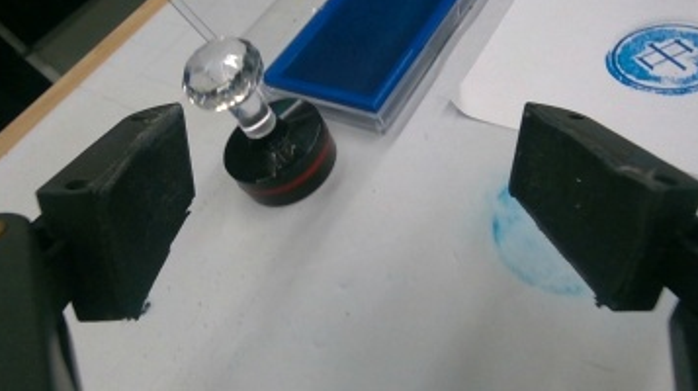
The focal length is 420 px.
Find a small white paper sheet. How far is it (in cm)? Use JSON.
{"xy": [614, 49], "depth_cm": 18.9}
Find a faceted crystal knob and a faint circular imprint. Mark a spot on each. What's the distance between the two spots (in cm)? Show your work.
Faceted crystal knob: pixel (225, 65), depth ≈ 16.7 cm
Faint circular imprint: pixel (671, 59), depth ≈ 17.6 cm
Gap in the image plane ≈ 18.4 cm
Depth gap = 17.6 - 16.7 = 0.9 cm
Total distance = sqrt(gap in the image plane^2 + depth gap^2) = sqrt(18.4^2 + 0.9^2) = 18.4 cm
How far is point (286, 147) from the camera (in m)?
0.194
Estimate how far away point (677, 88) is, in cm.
16.7
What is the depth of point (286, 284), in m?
0.179
